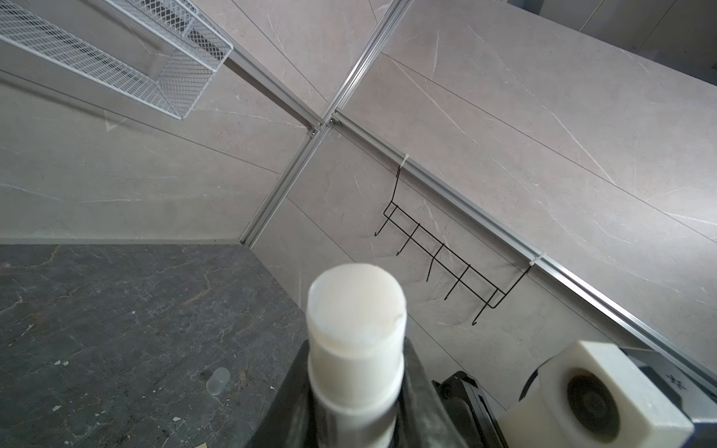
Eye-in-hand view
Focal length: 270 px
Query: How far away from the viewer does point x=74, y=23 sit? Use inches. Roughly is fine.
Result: about 13 in
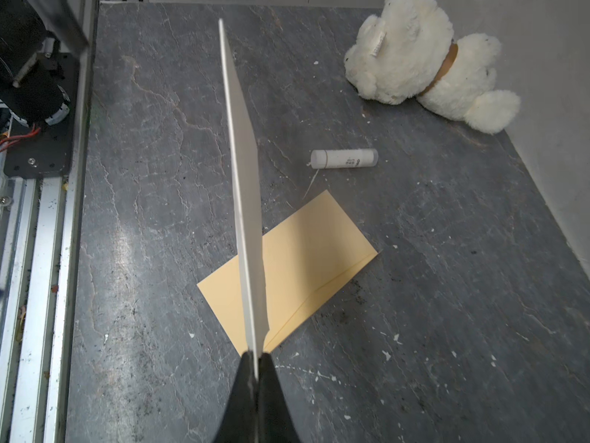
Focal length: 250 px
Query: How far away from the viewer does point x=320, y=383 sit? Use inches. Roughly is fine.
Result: about 11 in
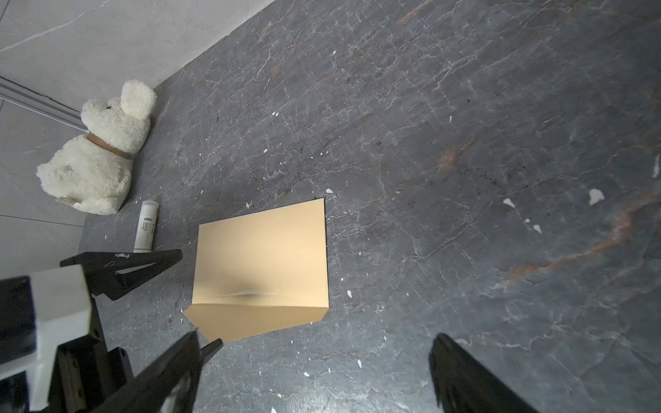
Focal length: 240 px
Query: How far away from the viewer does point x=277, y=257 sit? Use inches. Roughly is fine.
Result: about 11 in
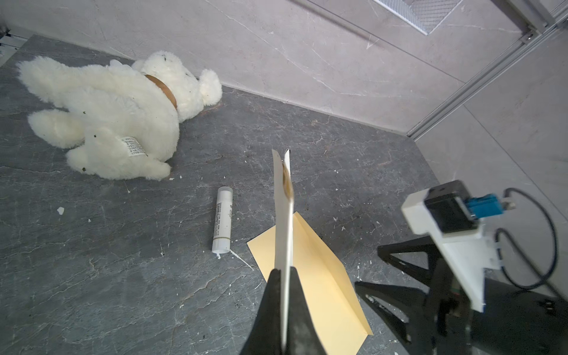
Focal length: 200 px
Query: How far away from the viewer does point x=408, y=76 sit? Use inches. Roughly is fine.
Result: about 24 in
